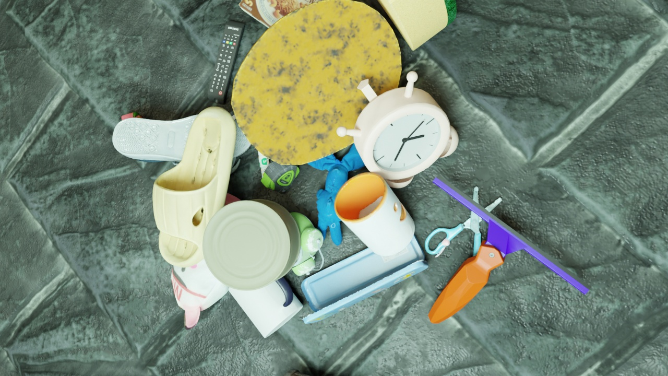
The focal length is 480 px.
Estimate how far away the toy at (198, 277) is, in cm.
80.0
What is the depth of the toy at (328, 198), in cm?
75.4
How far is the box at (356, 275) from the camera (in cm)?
73.3
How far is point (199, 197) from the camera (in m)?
0.691
